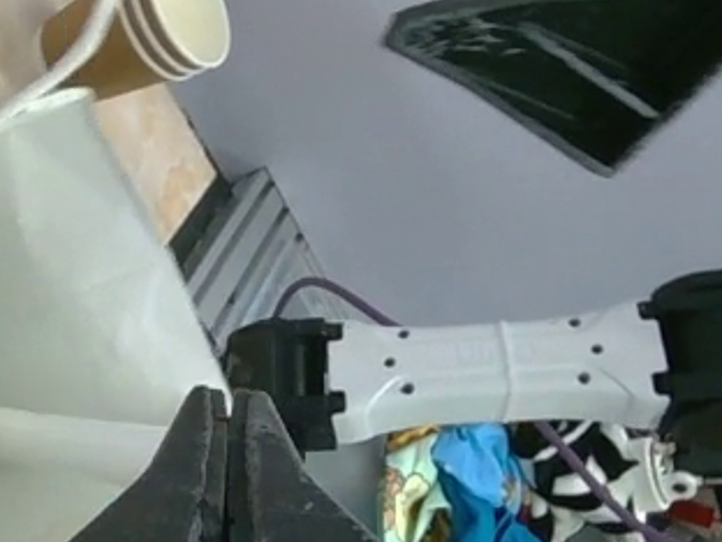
Input: From where the camera is, is point (x=426, y=408) the more distant one compared to point (x=510, y=445)? Write 1 for yes and 0 for no.
Output: 0
Input: How far off is point (x=82, y=207) from whoever took this picture? Tell me briefly.
Output: Depth: 29.6cm.
Input: Ranking point (x=119, y=341) and point (x=153, y=121) by distance from the camera, which comes out farther? Answer in a sentence.
Output: Point (x=153, y=121) is farther.
